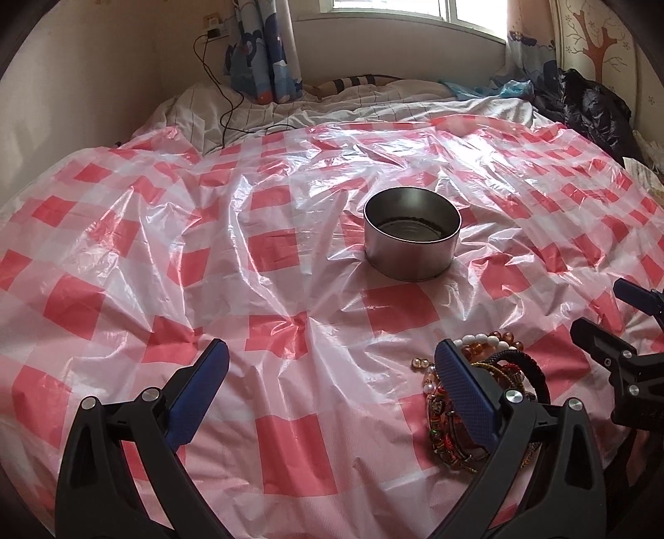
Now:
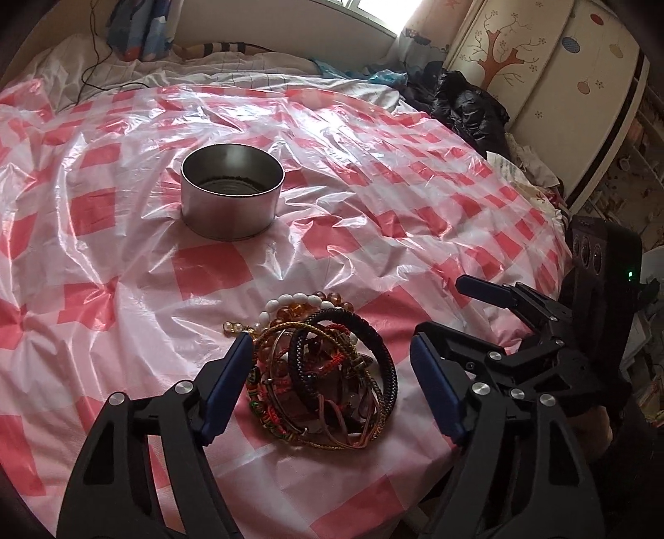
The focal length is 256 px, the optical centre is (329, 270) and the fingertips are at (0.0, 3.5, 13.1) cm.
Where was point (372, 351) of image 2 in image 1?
[535, 388]
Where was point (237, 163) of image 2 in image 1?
[412, 205]
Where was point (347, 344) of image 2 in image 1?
[519, 383]
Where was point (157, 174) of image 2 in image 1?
[336, 217]
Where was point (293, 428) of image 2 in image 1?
[460, 454]
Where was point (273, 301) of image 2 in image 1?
[458, 341]
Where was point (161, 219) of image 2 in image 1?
[347, 261]
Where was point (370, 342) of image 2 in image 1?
[535, 380]
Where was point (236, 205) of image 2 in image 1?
[422, 250]
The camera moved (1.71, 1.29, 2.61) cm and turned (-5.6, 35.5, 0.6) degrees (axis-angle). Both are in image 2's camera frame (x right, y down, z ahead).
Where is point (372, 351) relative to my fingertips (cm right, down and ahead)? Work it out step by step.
Match in image 1: (535, 388)
Lens distortion: too large to triangulate
Estimated depth ≈ 15.8 cm
Right of the camera ≈ 2.8 cm
Down from the camera ≈ 5.2 cm
Offset = (right, down, depth) - fingertips = (2.8, 5.2, 15.8) - (0.0, 3.5, 13.1) = (2.8, 1.7, 2.7) cm
Between the fingers? no
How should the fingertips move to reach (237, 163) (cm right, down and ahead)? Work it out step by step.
Match in image 1: (412, 205)
Lens distortion: too large to triangulate
Estimated depth ≈ 24.3 cm
Right of the camera ≈ -9.9 cm
Down from the camera ≈ -11.3 cm
Offset = (right, down, depth) - fingertips = (-9.9, -11.3, 24.3) - (0.0, 3.5, 13.1) = (-9.9, -14.8, 11.2) cm
Between the fingers? no
